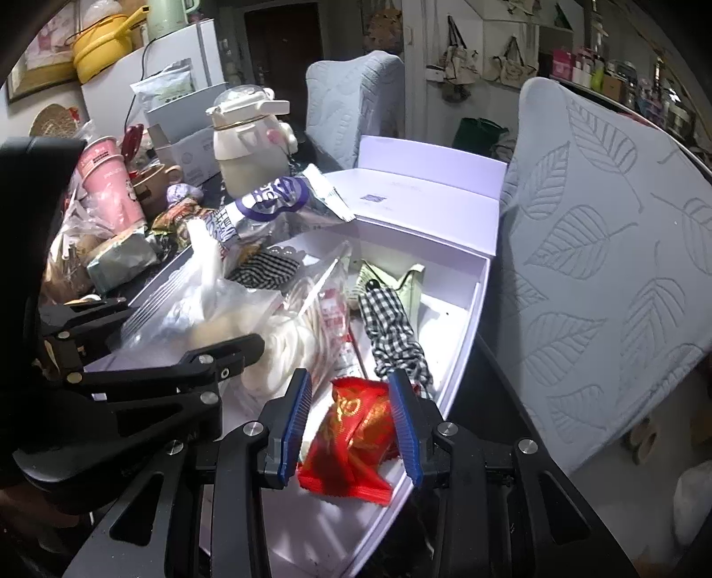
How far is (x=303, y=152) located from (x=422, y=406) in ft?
1.73

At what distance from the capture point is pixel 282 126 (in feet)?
0.99

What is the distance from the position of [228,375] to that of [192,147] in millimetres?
480

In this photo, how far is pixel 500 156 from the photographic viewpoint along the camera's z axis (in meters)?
1.39

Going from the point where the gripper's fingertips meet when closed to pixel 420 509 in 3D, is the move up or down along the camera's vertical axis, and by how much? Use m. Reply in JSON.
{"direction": "down", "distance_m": 0.082}

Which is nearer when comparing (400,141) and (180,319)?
(180,319)

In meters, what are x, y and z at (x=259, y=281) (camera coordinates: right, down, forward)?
(-0.070, -0.017, 0.200)

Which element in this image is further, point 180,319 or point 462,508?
point 180,319

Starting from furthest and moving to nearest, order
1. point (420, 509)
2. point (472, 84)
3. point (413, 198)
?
1. point (472, 84)
2. point (413, 198)
3. point (420, 509)

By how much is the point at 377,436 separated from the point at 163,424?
91mm

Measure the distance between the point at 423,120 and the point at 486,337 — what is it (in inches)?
67.60

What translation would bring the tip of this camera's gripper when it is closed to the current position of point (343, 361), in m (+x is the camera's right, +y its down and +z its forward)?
(-0.006, 0.001, 0.044)

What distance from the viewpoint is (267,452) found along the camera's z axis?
69mm

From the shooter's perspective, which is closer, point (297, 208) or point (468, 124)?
point (297, 208)

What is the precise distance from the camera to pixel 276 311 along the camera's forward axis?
16.3cm

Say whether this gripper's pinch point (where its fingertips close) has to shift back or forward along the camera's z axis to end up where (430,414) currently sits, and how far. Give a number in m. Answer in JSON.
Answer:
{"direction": "back", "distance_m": 0.043}

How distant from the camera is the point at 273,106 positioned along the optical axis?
271 millimetres

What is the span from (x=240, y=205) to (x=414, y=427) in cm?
17.1

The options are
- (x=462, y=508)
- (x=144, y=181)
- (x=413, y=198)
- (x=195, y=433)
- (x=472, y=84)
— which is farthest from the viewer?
(x=472, y=84)

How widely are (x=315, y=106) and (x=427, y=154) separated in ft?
1.40

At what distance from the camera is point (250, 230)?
17.9cm

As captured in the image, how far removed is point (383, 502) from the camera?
0.10 m

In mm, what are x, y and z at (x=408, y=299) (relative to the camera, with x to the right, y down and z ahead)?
(39, -3, 186)

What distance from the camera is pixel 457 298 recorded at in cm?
19.9

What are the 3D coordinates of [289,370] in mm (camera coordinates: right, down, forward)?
(-34, 37, 149)

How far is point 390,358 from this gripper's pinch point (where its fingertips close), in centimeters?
3.5

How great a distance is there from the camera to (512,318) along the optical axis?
357 mm
